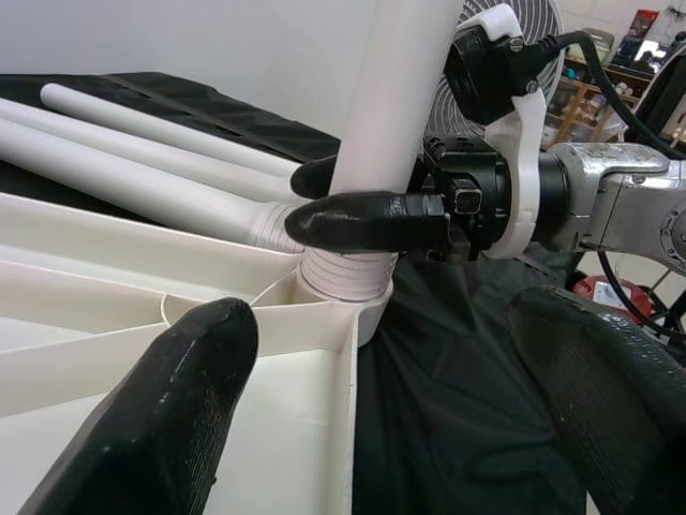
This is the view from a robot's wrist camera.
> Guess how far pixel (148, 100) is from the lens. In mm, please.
560 mm.
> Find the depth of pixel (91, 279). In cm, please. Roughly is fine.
19 cm.
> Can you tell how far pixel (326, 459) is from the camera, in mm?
177 mm.
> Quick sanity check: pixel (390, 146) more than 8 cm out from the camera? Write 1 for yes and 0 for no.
1
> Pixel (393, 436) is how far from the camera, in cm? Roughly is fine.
20 cm.
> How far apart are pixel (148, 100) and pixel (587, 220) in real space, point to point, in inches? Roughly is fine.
21 in.
